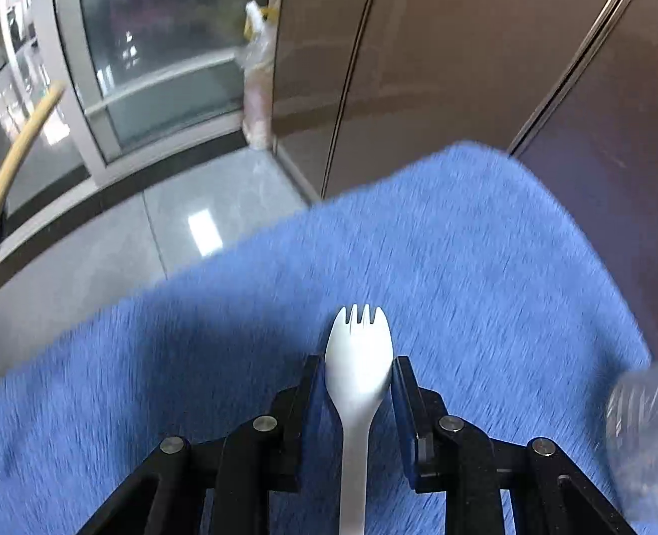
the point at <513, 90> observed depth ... 0.202 m
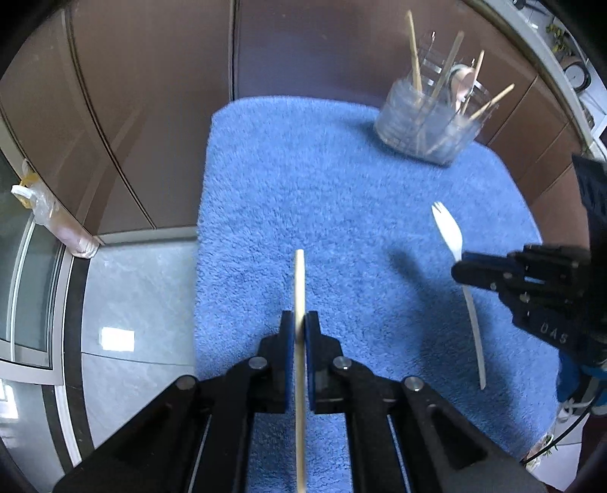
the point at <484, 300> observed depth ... 0.199 m
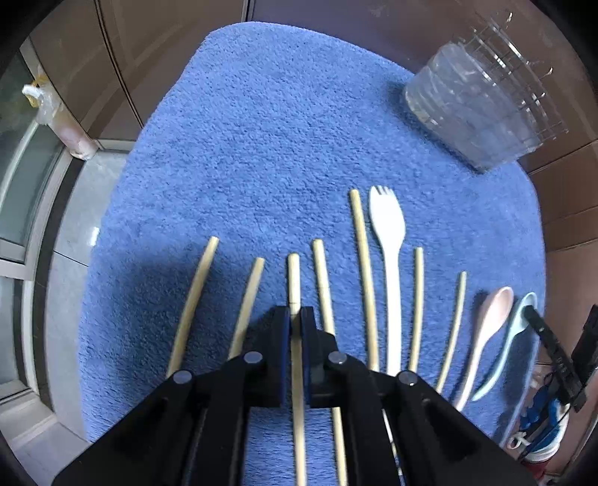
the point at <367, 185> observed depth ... 0.151 m
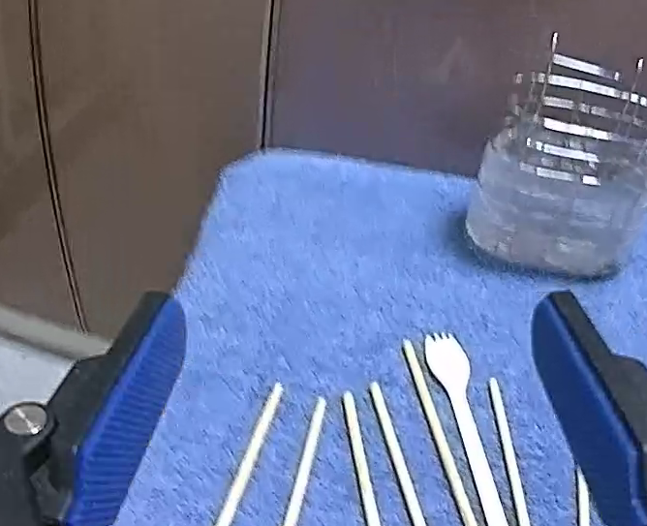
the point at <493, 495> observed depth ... 0.312 m
